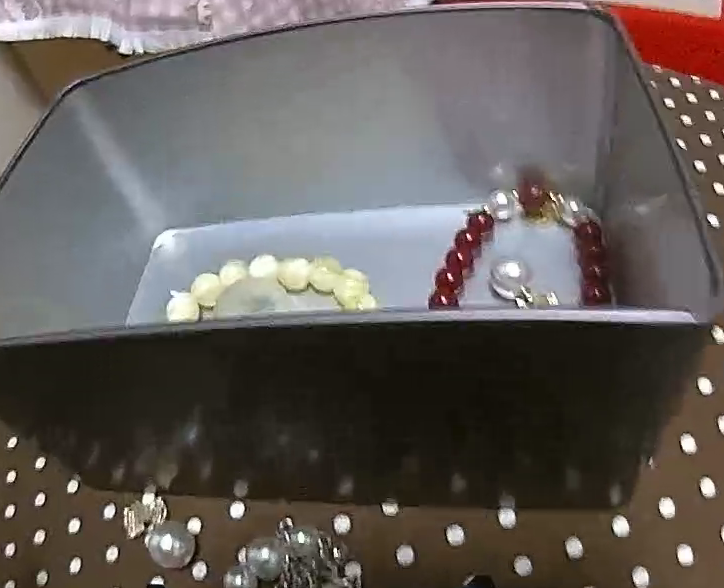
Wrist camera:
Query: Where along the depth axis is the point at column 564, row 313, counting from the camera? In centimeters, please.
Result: I'd say 7.6 cm.
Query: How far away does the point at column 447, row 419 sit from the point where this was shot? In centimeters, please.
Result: Around 9.9 cm.
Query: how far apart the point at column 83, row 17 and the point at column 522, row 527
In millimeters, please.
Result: Around 852 mm, point to point.
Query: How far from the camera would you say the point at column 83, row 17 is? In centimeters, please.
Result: I'd estimate 73.0 cm.
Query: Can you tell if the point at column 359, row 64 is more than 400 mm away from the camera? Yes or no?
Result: no
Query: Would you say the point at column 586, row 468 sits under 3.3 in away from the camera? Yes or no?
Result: no
